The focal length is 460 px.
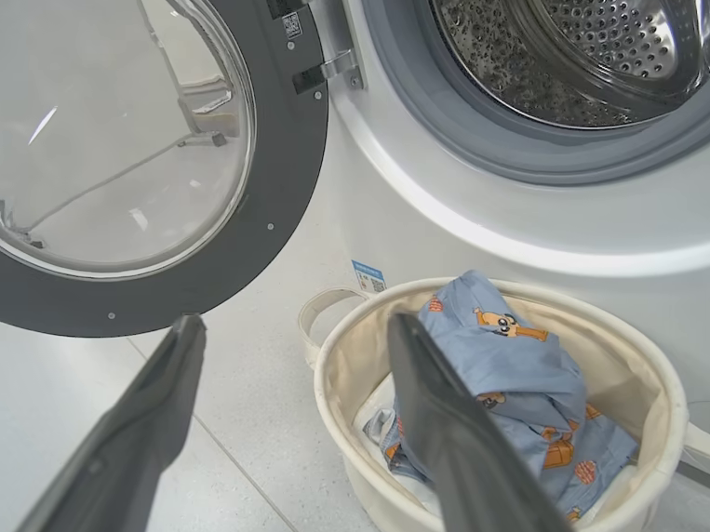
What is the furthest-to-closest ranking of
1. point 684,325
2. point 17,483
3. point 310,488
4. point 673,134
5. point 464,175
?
1. point 17,483
2. point 310,488
3. point 464,175
4. point 684,325
5. point 673,134

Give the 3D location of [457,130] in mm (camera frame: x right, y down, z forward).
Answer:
(103, -139, 483)

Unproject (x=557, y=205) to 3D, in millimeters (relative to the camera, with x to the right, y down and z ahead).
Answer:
(187, -57, 451)

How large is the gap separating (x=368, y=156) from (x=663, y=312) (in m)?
0.337

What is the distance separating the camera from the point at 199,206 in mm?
485

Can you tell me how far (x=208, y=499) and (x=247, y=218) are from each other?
40.8 cm

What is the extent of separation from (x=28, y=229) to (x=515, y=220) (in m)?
0.484

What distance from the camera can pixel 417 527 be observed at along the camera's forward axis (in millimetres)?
351

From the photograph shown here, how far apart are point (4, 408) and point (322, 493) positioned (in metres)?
0.817

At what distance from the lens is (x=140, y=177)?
0.432 meters

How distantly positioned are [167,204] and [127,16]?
0.178m

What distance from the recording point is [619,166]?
15.18 inches

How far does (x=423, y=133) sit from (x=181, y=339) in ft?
1.535

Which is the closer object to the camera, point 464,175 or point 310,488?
point 464,175

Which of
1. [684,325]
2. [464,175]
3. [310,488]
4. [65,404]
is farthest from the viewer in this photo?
[65,404]

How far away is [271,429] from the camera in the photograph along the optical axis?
0.707m

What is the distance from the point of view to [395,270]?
68.0 cm

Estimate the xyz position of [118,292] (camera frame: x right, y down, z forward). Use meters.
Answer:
(-0.263, 0.030, 0.481)

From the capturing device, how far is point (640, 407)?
0.428 metres

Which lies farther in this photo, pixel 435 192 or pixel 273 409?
pixel 273 409

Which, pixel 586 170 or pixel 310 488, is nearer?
pixel 586 170

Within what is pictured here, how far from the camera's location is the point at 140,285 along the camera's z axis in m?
0.491

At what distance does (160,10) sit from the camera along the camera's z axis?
376mm
